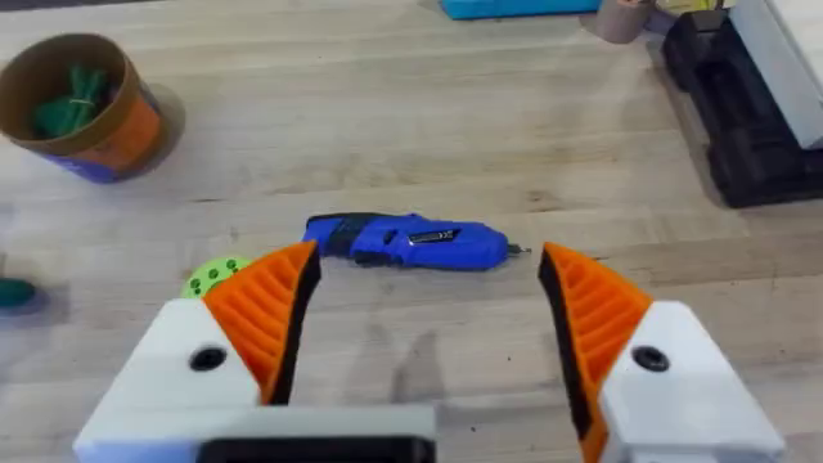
### depth from camera for the bucket @ (109,148)
[a] 95.0 centimeters
[b] 49.0 centimeters
b

### How wide is the fat blue screwdriver @ (373,238), so I know how far to open the claw?
[a] 7.2 centimeters
[b] 5.1 centimeters
b

### wondering how long the fat blue screwdriver @ (373,238) is
[a] 42.3 centimeters
[b] 21.9 centimeters
b

### Find the distance between the fat blue screwdriver @ (373,238) and the camera.
[a] 21.5 centimeters
[b] 45.6 centimeters
b

